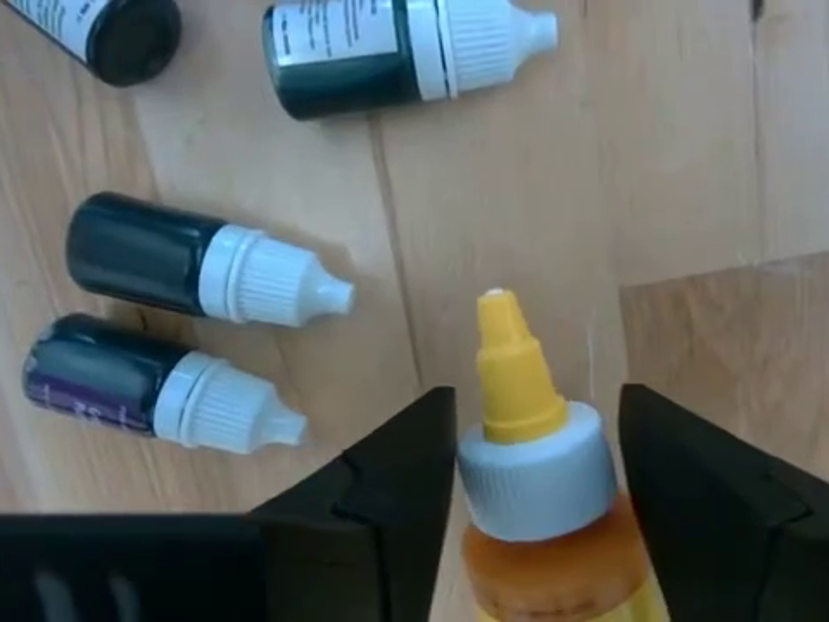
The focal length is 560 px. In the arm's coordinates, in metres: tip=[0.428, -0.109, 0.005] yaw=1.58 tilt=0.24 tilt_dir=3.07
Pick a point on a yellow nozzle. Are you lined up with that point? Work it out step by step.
Yellow nozzle: pixel (518, 380)
Spot straight below the gripper: (542, 413)
Offset right in the image ≈ -0.006 m
Offset up in the image ≈ 0.010 m
Image right, in the arm's axes = (cos(yaw), sin(yaw)) = (cos(1.58), sin(1.58)) = (-0.009, 1.000)
Image up, in the arm's axes = (-sin(yaw), cos(yaw)) = (-1.000, -0.009)
Move = offset right * image right + offset up * image up = -0.006 * (-0.009, 1.000) + 0.010 * (-1.000, -0.009) = (-0.010, -0.006) m
Goal = tip + move = (0.428, -0.109) + (-0.010, -0.006) = (0.418, -0.115) m
Distance to move = sqrt((-0.010)^2 + (-0.006)^2) = 0.012 m
Lined up (within 0.02 m)? 0.012 < 0.02, so yes
